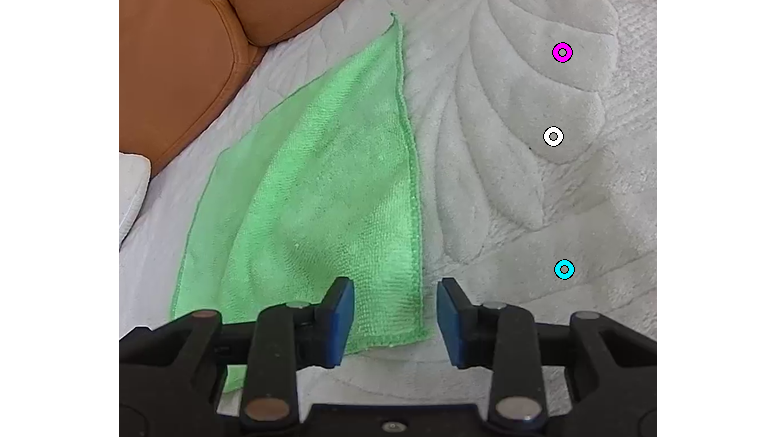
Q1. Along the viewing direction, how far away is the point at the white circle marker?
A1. 17.1 centimeters

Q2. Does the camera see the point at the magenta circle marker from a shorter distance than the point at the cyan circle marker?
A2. nope

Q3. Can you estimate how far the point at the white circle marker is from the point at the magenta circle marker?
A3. 4.9 centimeters

